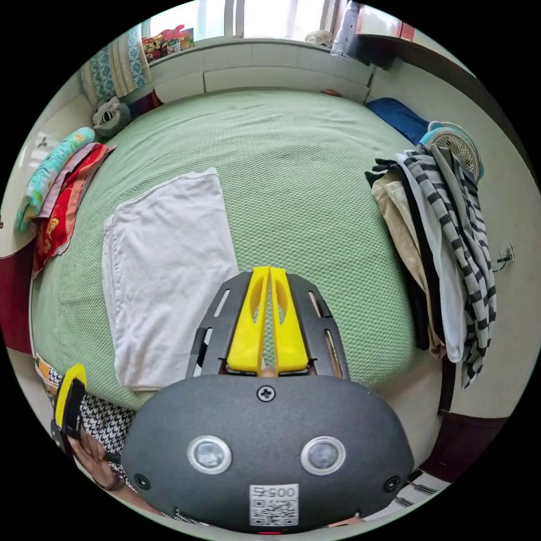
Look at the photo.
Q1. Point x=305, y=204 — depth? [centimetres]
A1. 27.0 centimetres

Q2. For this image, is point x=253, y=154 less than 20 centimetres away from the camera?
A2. no

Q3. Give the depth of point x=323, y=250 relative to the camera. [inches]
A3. 9.7 inches

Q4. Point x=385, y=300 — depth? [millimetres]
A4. 225 millimetres

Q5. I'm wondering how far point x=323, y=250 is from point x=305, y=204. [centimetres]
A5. 9.4 centimetres

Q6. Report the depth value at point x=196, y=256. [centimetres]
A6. 22.8 centimetres

